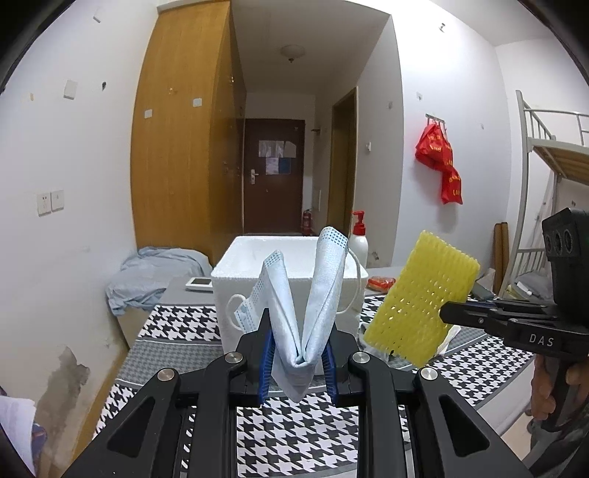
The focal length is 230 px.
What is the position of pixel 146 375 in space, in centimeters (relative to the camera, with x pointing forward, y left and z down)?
(25.5, 22.9, 18.3)

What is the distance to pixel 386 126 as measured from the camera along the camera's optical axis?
1.45 meters

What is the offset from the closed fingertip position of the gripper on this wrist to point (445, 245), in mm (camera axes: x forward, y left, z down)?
(29, -125, -44)

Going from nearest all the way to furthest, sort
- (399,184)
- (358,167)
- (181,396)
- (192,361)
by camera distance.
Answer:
(181,396)
(192,361)
(399,184)
(358,167)

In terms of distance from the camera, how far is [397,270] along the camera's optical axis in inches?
26.37

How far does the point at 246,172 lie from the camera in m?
3.65

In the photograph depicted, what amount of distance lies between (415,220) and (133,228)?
201.5cm

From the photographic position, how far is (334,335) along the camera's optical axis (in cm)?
9.5

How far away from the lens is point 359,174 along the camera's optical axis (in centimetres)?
202.5

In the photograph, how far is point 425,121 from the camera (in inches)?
48.42

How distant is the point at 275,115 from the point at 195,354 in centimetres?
401.3

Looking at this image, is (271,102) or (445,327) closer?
(445,327)

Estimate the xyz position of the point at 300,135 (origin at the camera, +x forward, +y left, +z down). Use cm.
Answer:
(355.7, -8.0, -210.2)

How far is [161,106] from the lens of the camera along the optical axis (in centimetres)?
104.6

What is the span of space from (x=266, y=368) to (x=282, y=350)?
0.01 meters

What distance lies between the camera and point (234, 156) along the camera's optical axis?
250.6 cm

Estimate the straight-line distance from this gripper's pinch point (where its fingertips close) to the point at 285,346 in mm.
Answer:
46

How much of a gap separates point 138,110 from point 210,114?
56.1 cm

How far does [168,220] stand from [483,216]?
264.2 centimetres

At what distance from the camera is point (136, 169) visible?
3.809 feet

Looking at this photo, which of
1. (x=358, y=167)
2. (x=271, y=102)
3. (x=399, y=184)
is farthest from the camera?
(x=271, y=102)

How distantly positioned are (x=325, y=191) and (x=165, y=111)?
7.823ft

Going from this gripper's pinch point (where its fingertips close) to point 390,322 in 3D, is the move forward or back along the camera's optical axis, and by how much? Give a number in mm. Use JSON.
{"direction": "forward", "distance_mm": 50}

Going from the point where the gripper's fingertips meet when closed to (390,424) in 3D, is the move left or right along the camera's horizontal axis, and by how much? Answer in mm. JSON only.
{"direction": "right", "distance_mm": 27}

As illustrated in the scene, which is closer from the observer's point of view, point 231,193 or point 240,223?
point 231,193

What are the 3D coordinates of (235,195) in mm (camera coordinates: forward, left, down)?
(2869, 805, -801)
